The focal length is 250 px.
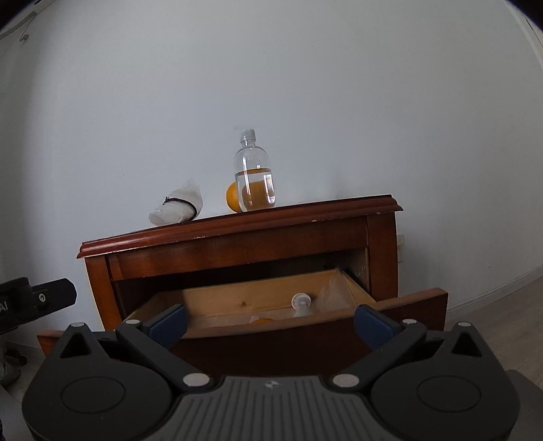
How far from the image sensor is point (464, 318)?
2.506 feet

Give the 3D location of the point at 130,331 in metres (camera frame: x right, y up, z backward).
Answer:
(-0.053, -0.033, -0.080)

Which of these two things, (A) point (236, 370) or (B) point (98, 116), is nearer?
(A) point (236, 370)

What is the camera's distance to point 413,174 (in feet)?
2.37

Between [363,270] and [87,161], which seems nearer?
[363,270]

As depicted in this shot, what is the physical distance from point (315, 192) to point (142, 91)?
67.6 cm

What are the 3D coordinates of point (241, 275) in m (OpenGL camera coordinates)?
(-0.058, -0.057, -0.465)

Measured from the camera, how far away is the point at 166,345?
0.338 feet

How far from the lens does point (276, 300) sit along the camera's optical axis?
454 mm

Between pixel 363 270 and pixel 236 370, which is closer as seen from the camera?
pixel 236 370

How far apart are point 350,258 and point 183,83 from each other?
2.398ft

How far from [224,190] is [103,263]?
1.460 ft

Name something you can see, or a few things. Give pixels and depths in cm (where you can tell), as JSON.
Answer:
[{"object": "open wooden drawer", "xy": [305, 326]}, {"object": "banded white cloth roll", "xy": [178, 209], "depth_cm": 38.6}, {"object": "white wall", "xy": [272, 85], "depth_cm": 67.4}, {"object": "brown wooden nightstand", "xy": [238, 244], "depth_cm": 33.1}, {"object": "clear plastic water bottle", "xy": [255, 176]}]

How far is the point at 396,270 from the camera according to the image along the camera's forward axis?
0.34 m

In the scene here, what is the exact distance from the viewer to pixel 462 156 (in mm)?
718

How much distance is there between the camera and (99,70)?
0.63 m

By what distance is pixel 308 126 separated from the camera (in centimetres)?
69.6

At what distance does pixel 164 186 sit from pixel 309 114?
49.1 cm
